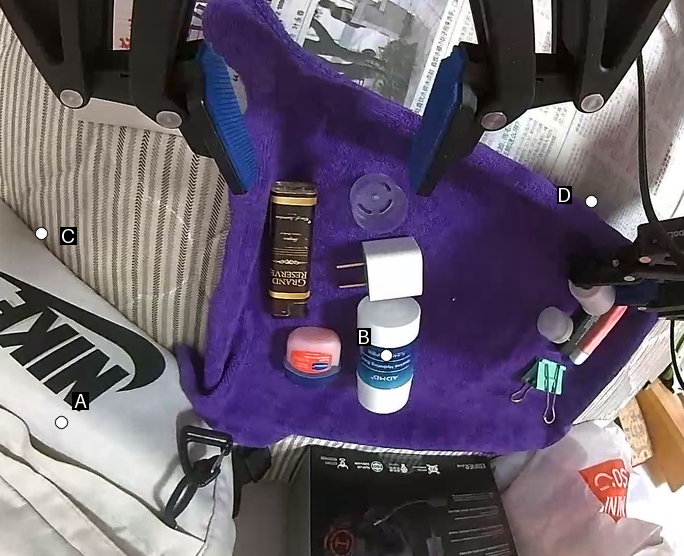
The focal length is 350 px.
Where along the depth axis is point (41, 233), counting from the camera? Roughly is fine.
approximately 7 in

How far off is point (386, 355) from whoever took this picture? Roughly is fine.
approximately 7 in

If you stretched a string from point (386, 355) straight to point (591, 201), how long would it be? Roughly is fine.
approximately 7 in

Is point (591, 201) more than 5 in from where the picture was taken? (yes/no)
yes

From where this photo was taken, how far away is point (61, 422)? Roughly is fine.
approximately 5 in

